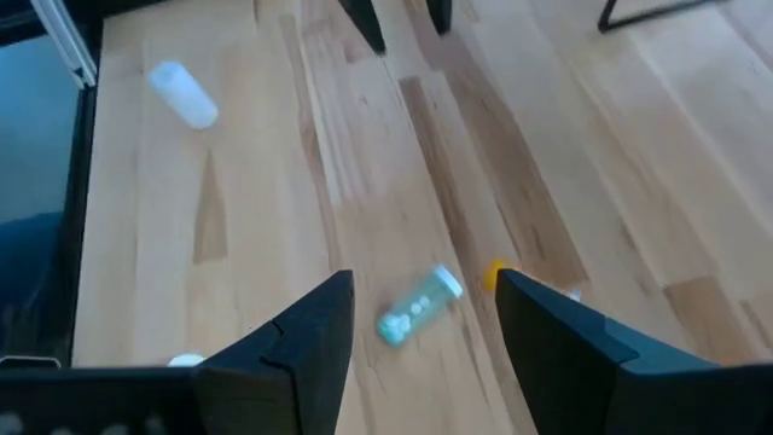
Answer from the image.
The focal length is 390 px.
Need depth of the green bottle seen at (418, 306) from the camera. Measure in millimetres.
Estimated at 282mm.
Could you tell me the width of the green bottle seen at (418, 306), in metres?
It measures about 0.023m.
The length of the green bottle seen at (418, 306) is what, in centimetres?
Somewhere around 6.6cm.
